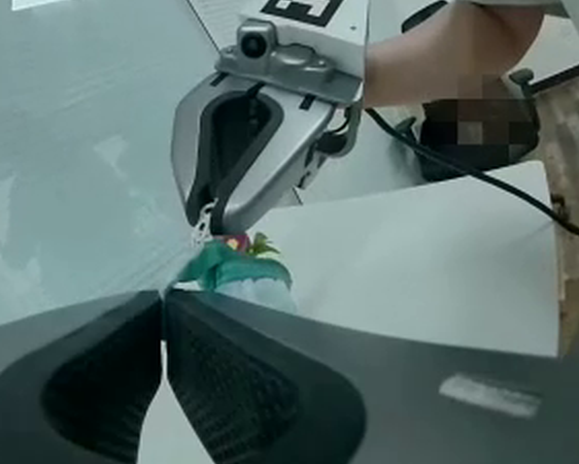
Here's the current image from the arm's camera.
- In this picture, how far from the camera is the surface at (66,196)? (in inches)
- 19.0 inches
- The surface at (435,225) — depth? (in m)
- 0.470 meters
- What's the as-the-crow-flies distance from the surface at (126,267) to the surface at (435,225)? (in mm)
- 542 millimeters
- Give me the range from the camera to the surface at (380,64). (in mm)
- 256 millimeters
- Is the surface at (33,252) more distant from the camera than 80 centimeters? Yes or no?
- No
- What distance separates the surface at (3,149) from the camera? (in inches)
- 15.1 inches
